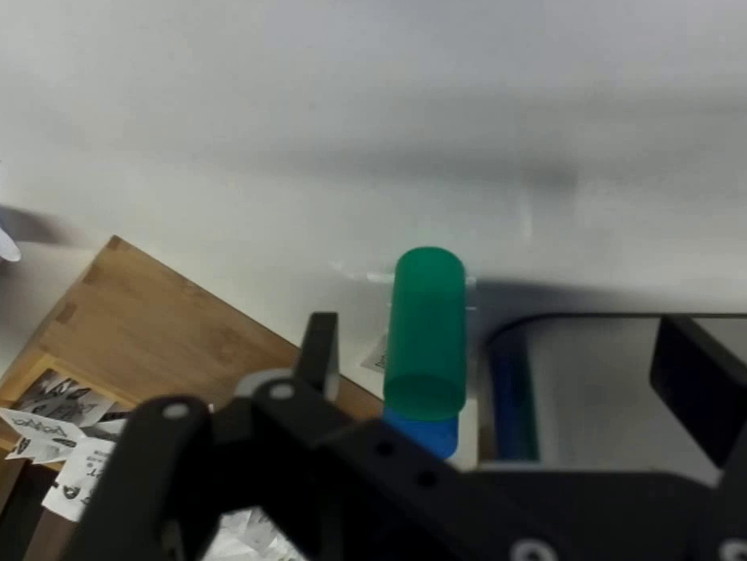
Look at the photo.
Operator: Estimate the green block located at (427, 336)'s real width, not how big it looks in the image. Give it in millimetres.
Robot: About 28mm, judging by the image.
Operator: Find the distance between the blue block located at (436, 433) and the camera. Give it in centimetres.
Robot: Looks like 22.2cm.
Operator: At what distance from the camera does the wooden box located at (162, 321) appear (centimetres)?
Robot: Looks like 24.0cm.
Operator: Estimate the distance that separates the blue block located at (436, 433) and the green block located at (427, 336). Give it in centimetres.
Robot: roughly 4.0cm
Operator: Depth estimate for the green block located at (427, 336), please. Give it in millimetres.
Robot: 212mm or so.
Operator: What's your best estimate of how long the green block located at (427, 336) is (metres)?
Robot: Around 0.066m, longest side.
